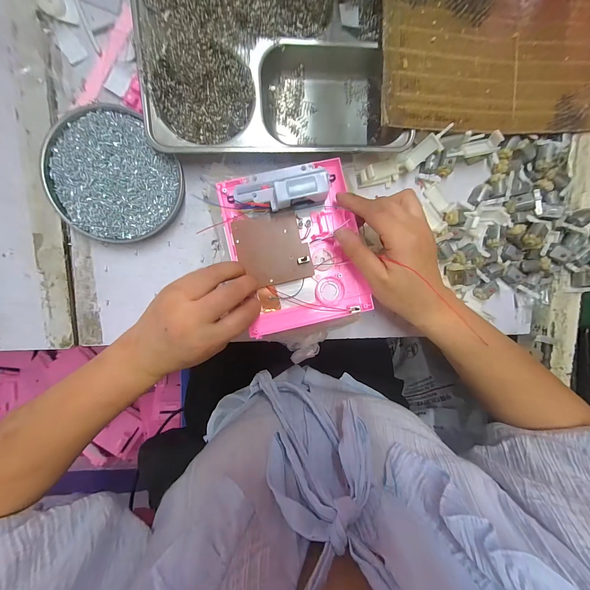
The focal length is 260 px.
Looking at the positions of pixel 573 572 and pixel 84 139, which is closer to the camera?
pixel 573 572

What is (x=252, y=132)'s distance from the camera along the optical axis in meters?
0.281

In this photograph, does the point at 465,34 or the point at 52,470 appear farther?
the point at 465,34

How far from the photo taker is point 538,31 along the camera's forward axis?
0.998 feet

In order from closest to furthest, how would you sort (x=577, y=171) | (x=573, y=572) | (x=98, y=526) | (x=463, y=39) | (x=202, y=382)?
(x=573, y=572) → (x=98, y=526) → (x=463, y=39) → (x=577, y=171) → (x=202, y=382)

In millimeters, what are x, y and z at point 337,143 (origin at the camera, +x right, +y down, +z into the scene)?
(52, -184, 321)

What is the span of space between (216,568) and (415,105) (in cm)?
43.7

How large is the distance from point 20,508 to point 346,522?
273 millimetres

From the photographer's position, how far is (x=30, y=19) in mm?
268

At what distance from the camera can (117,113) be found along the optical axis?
275mm

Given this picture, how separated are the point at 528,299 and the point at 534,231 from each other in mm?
98

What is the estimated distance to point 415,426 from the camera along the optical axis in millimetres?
258

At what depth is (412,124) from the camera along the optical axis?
0.287 m

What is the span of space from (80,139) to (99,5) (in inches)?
5.65

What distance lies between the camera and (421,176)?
1.093ft

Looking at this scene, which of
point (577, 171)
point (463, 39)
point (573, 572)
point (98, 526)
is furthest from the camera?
point (577, 171)

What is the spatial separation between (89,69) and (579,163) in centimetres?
59.6

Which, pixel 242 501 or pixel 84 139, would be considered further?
pixel 84 139

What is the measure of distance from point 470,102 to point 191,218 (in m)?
0.346

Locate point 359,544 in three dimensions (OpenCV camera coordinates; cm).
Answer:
(4.0, 15.5, 16.4)

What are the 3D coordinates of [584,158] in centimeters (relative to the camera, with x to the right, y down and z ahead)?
(37.3, -17.6, 34.0)

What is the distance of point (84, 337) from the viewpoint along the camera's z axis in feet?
1.042

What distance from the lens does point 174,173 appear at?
0.290 m
